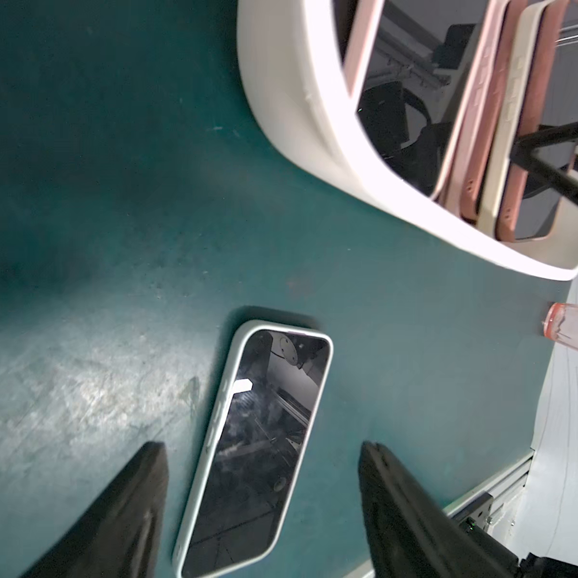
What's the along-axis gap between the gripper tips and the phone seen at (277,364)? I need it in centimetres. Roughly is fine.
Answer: 9 centimetres.
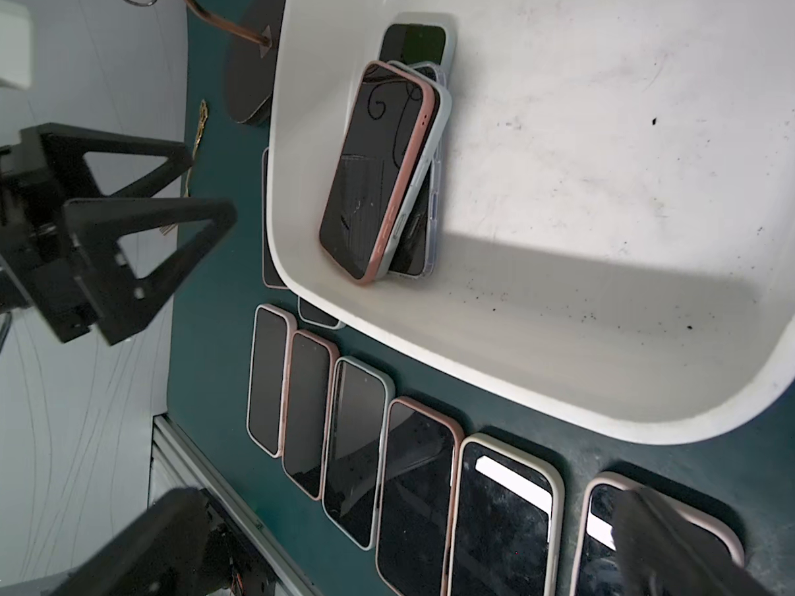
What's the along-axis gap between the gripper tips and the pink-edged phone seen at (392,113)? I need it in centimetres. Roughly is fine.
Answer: 28 centimetres.
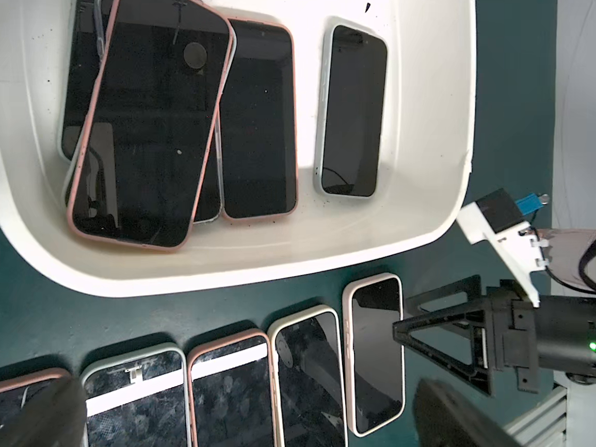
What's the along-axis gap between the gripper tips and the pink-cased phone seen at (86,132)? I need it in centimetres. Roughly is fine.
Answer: 13 centimetres.
